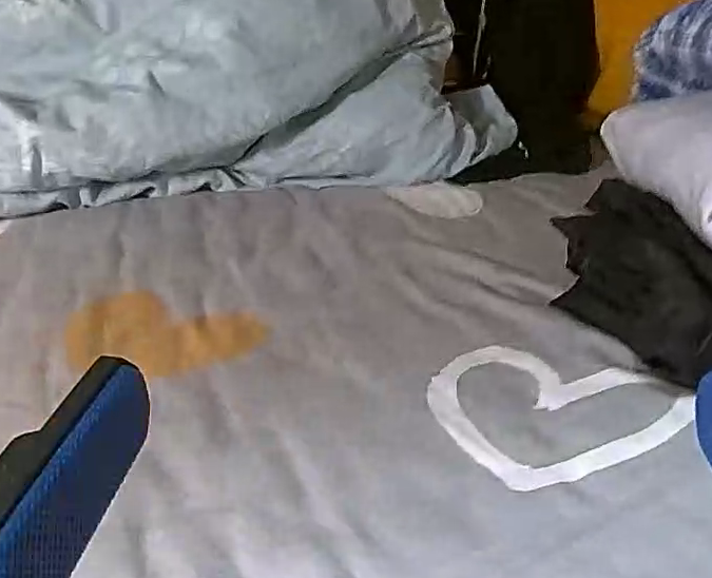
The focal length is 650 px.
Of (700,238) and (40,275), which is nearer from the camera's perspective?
(700,238)

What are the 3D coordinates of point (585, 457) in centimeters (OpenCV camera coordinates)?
(10.2, 8.0, 27.9)

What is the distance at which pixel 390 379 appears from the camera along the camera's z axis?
353 millimetres

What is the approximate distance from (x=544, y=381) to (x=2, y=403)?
0.305m

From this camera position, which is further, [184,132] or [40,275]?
[184,132]

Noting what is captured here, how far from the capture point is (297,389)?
35.0 centimetres

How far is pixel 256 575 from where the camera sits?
23.2 centimetres

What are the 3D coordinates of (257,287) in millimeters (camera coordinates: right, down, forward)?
(-70, 0, 463)

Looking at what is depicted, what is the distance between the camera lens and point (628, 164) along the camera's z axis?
1.322 feet

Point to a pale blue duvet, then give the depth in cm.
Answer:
(39, 59), 57.8 cm

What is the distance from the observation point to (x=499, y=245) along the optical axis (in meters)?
0.504

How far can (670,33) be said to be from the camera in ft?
1.170

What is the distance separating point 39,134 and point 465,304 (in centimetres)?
39.8

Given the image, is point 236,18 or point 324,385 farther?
point 236,18

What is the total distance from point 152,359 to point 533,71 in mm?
638

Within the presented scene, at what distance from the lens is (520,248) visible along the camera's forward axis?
49.8cm

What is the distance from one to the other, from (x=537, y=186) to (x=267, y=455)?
0.441 metres

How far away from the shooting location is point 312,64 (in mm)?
599
